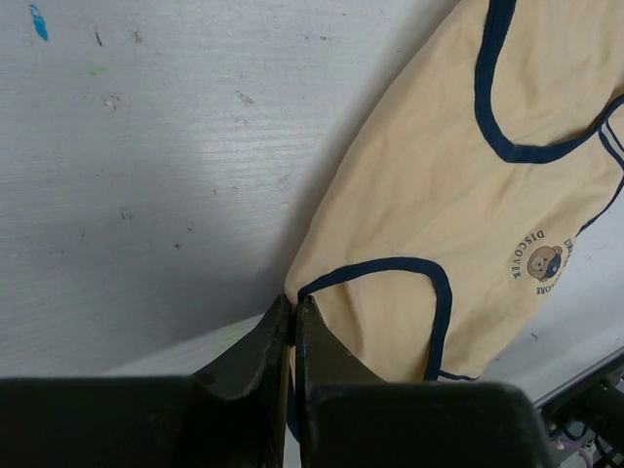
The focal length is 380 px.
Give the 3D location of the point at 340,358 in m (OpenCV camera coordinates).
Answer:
(0.005, 0.027, 0.086)

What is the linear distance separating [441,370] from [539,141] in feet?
0.471

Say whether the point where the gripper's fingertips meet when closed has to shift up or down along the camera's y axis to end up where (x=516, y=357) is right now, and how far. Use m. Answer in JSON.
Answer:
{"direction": "down", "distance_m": 0.078}

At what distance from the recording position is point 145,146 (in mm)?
100

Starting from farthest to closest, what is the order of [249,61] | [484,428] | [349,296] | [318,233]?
[349,296] > [318,233] > [249,61] > [484,428]

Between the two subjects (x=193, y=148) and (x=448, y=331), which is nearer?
(x=193, y=148)

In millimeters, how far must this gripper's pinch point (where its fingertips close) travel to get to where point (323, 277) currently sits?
13

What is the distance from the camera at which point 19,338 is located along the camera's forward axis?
0.355 ft

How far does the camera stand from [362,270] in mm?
162

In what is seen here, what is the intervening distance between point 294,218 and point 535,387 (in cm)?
39.1

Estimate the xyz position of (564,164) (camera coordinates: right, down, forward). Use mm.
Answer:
(133, -39, 204)

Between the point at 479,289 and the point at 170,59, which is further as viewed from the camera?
the point at 479,289

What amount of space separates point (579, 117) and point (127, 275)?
0.219 metres

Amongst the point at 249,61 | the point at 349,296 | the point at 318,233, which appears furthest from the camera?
the point at 349,296

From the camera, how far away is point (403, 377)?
0.220 meters

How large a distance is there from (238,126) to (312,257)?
0.056m

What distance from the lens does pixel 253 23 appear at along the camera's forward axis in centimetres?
9.8

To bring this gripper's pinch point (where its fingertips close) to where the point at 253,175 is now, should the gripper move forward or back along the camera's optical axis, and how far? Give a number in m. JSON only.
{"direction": "back", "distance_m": 0.029}

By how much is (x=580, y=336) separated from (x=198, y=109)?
437 mm

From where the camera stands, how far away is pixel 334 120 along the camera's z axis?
0.408 feet

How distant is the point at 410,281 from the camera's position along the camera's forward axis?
184 mm

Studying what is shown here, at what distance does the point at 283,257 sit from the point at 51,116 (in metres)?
0.081

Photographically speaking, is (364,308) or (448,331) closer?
(364,308)

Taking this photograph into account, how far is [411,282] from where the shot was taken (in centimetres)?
18.5

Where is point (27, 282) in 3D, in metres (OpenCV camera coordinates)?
(-0.079, 0.012, 0.102)

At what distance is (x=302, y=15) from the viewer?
0.103 m

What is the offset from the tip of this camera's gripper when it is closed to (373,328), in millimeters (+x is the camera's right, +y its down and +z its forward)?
(35, 20, 37)
